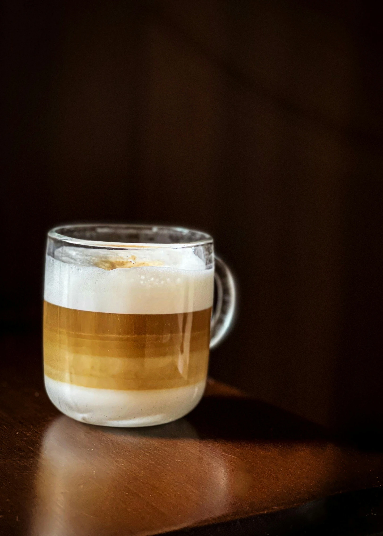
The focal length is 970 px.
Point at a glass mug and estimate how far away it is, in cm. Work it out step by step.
Position in the image: (132, 321)
Endpoints: (106, 424), (156, 226)
Apparent size = √((156 - 106)² + (424 - 226)²) = 204 px
Real size ≈ 9.9 cm
Depth = focal length · real size / apparent size = 970 · 9.9 / 204 = 47.1 cm
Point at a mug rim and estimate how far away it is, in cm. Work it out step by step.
Position in the image: (126, 245)
Endpoints: (48, 233), (211, 238)
Apparent size = √((211 - 48)² + (238 - 233)²) = 163 px
Real size ≈ 8.1 cm
Depth = focal length · real size / apparent size = 970 · 8.1 / 163 = 48.2 cm
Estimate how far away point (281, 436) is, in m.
0.48
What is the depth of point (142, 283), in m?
0.46
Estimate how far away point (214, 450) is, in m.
0.46
